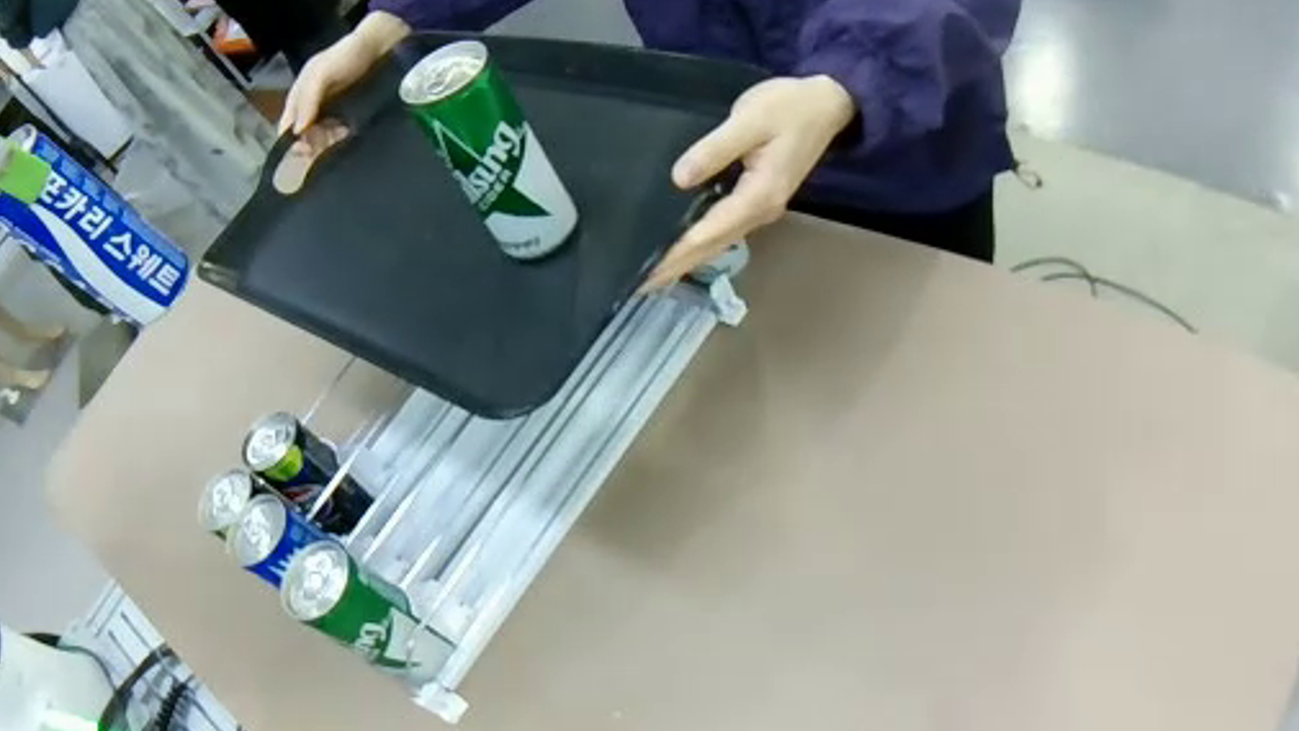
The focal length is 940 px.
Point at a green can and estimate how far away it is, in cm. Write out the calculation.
Position in the image: (330, 593)
Opposite edges: (337, 639), (371, 578)
Apparent size = sqrt((371 - 337)^2 + (639 - 578)^2) = 70 px
True size: about 4.4 cm
Depth = focal length * true size / apparent size = 940 * 4.4 / 70 = 59.1 cm
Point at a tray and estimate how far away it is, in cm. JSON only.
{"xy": [376, 258], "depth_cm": 63.7}
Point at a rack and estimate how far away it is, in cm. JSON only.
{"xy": [479, 495], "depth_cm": 71.5}
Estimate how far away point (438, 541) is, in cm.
70.7
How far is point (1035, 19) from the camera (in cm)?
200.9
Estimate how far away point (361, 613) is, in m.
0.56
